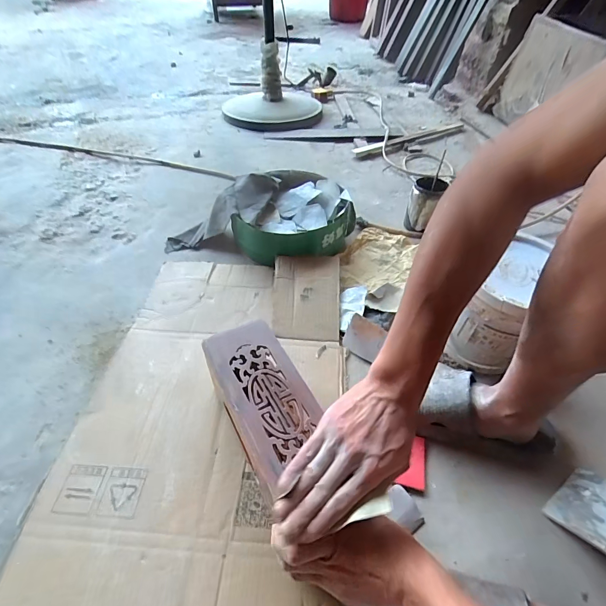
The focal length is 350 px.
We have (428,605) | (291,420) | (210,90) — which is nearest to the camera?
(428,605)

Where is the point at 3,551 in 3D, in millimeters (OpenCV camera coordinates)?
(-359, 299, 420)

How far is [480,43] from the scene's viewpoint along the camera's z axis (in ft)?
4.421

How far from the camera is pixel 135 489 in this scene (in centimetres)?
45.2

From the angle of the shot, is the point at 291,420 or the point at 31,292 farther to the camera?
the point at 31,292

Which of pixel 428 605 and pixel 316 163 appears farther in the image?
pixel 316 163

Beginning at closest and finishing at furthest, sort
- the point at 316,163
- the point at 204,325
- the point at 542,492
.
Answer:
the point at 542,492 → the point at 204,325 → the point at 316,163

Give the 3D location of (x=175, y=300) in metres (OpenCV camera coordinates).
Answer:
(-0.251, -0.004, 0.690)

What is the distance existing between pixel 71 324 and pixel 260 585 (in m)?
0.547

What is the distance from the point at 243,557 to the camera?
41.5 centimetres

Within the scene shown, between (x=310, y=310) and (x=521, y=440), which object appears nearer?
(x=521, y=440)

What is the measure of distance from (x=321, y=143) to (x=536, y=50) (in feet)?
2.380

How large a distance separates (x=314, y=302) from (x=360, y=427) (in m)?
0.357

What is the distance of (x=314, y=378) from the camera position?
58.2 centimetres

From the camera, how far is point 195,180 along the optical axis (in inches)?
39.94

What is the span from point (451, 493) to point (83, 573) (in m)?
0.461

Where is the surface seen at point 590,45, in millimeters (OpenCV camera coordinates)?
(789, -706, 959)

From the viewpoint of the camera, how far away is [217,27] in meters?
2.123

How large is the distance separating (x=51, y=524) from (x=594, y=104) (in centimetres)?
67.9

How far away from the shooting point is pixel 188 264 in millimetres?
758

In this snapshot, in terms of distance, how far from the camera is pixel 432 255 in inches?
13.46

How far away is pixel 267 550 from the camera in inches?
16.59

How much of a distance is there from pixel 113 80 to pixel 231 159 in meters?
1.053
